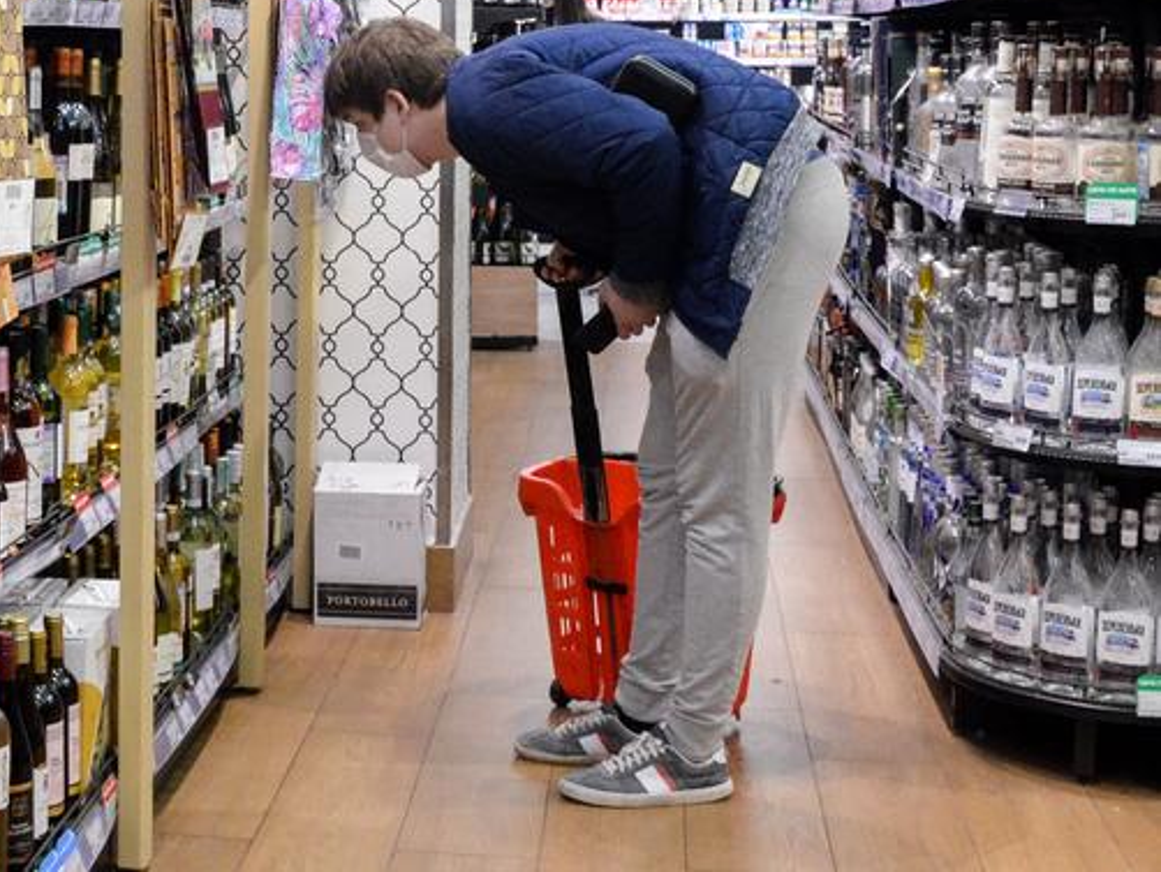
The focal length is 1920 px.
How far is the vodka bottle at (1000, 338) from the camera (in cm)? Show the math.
Opposite edges: (1008, 263), (993, 412)
Physical size ≈ 31.4 cm
Apparent size = √((1008 - 993)² + (412 - 263)²) = 150 px
Distance = focal length × physical size / apparent size = 1920 × 31.4 / 150 = 401.9 cm
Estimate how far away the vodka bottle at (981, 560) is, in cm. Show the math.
Opposite edges: (993, 477), (971, 638)
Physical size ≈ 34.2 cm
Apparent size = √((993 - 971)² + (638 - 477)²) = 162 px
Distance = focal length × physical size / apparent size = 1920 × 34.2 / 162 = 405.3 cm
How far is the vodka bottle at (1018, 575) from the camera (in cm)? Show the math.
Opposite edges: (1018, 493), (1013, 656)
Physical size ≈ 33.9 cm
Apparent size = √((1018 - 1013)² + (656 - 493)²) = 163 px
Distance = focal length × physical size / apparent size = 1920 × 33.9 / 163 = 399.3 cm
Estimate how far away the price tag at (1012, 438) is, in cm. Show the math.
Opposite edges: (988, 428), (1034, 442)
Physical size ≈ 9.7 cm
Apparent size = √((1034 - 988)² + (442 - 428)²) = 48 px
Distance = focal length × physical size / apparent size = 1920 × 9.7 / 48 = 388.0 cm
